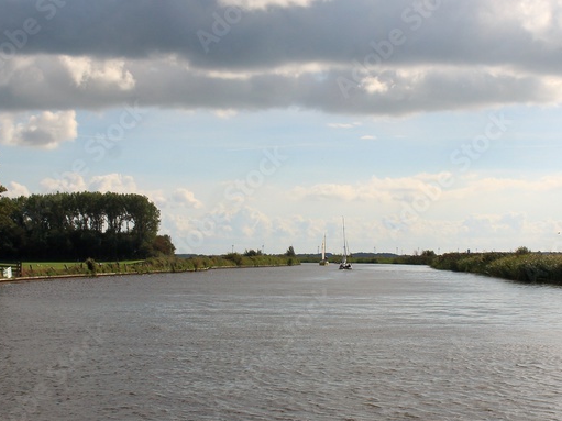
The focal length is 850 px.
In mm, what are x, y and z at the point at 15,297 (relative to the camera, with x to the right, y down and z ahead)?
(-16986, 5590, 55501)

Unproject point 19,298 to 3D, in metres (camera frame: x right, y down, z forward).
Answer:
(-16.38, 5.53, 54.19)

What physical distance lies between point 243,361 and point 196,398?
558cm

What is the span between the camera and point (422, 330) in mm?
30538

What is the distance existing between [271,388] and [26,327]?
59.4 ft

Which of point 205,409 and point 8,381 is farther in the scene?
point 8,381

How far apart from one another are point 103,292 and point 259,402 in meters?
50.2

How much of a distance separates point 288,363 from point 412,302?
92.5 feet

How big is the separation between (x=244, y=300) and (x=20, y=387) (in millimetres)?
35851

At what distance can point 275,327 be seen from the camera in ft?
107

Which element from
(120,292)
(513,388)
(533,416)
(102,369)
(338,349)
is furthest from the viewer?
(120,292)

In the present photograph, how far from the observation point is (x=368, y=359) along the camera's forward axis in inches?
861

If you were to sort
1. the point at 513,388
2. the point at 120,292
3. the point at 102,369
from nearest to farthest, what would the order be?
the point at 513,388 < the point at 102,369 < the point at 120,292

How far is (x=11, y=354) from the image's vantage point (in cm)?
2353

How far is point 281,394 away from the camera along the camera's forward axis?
16.7 metres

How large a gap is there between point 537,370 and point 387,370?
3521mm

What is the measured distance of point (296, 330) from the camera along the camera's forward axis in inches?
1223

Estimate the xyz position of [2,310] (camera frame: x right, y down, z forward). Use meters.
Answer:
(-13.54, 4.89, 42.18)

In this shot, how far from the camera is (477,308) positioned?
42.6 meters

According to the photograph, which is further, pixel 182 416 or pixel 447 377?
pixel 447 377

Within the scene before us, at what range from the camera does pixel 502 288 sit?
218ft

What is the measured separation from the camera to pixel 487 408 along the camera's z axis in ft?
49.3
